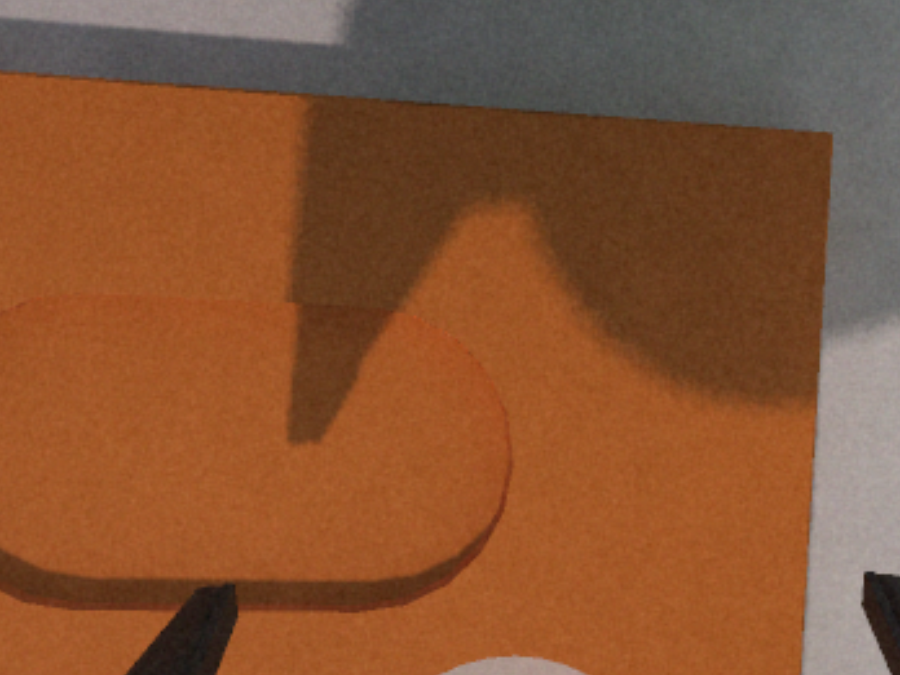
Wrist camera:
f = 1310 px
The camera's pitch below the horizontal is 83 degrees.
